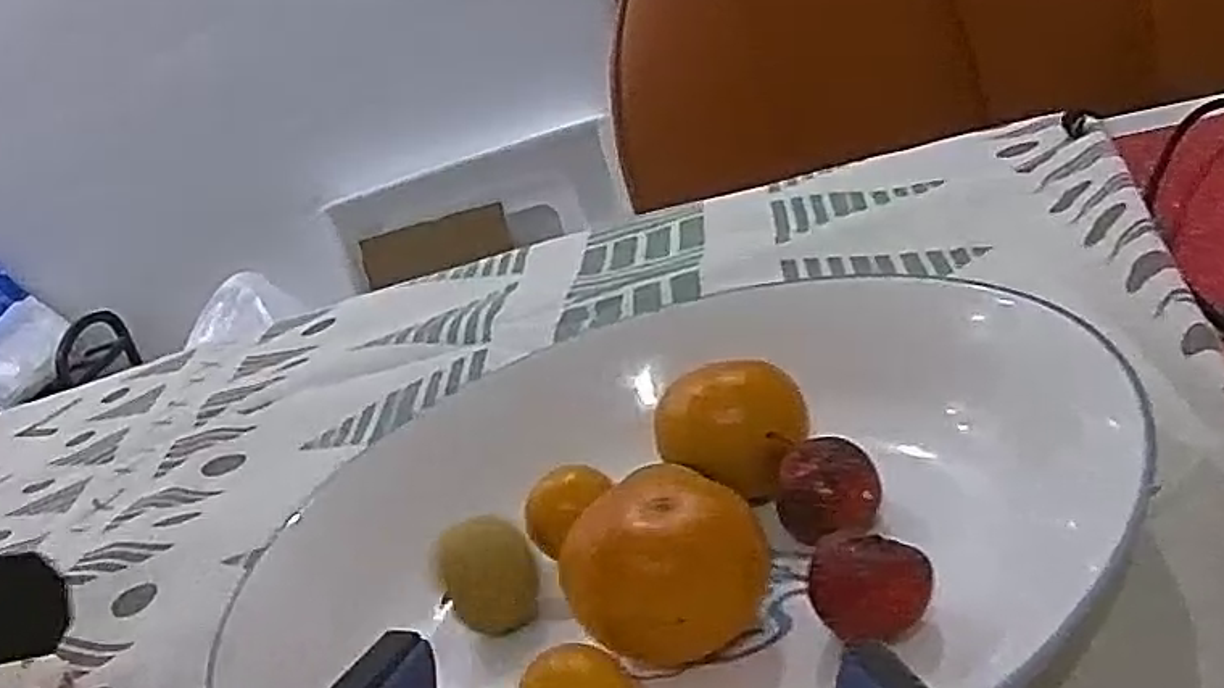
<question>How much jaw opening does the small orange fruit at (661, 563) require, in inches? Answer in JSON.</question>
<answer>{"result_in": 1.6}</answer>
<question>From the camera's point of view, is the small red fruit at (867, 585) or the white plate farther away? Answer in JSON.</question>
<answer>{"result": "white plate"}</answer>
